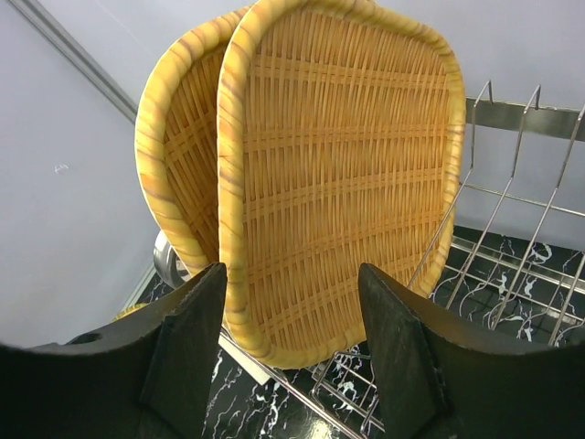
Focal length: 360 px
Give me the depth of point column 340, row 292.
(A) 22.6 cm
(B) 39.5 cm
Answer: A
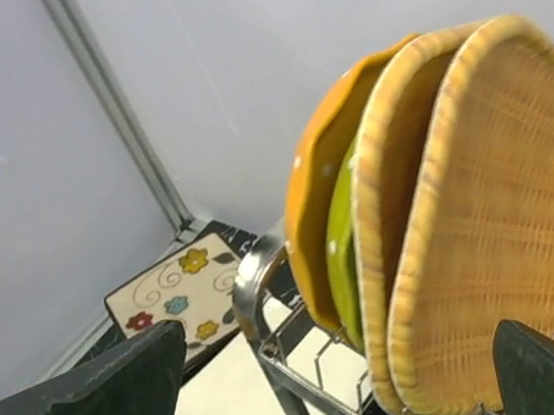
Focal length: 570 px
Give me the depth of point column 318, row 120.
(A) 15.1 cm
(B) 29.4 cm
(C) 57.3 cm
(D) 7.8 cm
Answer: B
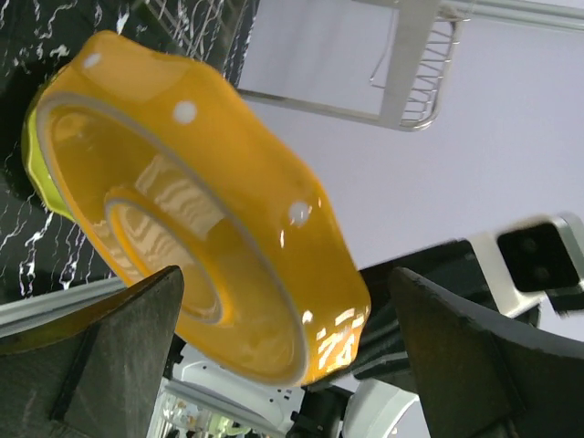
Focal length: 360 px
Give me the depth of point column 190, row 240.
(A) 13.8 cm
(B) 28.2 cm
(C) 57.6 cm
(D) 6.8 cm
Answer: A
